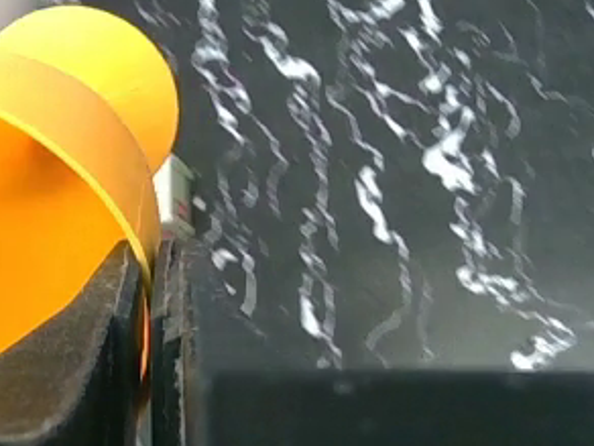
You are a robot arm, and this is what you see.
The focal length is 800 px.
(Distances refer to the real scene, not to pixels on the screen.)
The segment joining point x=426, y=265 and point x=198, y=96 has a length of 22.3 centimetres.
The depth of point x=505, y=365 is 46.3 centimetres.
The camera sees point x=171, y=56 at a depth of 63.1 centimetres.
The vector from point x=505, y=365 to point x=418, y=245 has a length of 8.7 centimetres.
